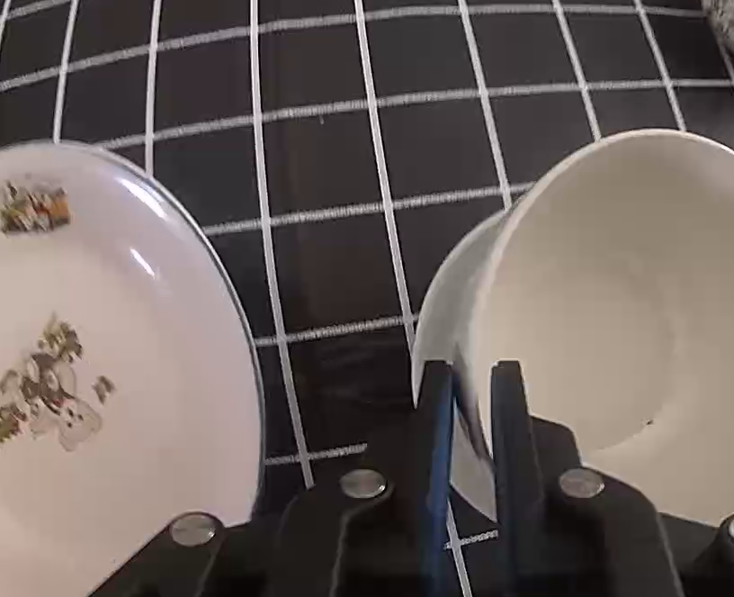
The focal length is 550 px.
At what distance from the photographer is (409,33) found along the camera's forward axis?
0.768ft

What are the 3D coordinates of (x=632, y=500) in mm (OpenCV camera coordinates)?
(37, 30, 69)

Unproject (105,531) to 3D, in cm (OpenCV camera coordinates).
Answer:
(-10.4, 9.1, 18.2)

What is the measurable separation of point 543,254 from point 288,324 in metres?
0.111

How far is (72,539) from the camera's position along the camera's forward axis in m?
0.184

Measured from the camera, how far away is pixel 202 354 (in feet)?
0.617

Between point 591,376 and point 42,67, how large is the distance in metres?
0.283

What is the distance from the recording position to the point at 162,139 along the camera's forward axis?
0.225 meters

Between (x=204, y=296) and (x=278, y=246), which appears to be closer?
(x=204, y=296)

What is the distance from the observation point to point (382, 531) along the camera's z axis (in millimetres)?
76

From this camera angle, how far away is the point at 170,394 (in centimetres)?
18.8

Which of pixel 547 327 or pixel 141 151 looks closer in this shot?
pixel 547 327

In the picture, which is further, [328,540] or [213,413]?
[213,413]

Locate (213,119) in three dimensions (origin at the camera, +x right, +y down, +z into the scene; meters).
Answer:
(-0.070, -0.076, 0.227)

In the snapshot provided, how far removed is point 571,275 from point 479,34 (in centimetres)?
14.9

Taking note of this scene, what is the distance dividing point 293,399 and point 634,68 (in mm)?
225

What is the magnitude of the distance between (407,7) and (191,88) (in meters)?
0.109

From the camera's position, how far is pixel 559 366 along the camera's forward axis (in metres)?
0.151

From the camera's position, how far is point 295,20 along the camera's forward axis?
0.233 metres

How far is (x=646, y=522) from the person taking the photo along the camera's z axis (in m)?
0.064

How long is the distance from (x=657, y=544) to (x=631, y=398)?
10.5 cm

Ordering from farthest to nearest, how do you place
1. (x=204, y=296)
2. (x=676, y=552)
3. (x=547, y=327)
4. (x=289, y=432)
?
(x=289, y=432) > (x=204, y=296) > (x=547, y=327) > (x=676, y=552)

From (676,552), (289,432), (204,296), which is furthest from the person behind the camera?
(289,432)
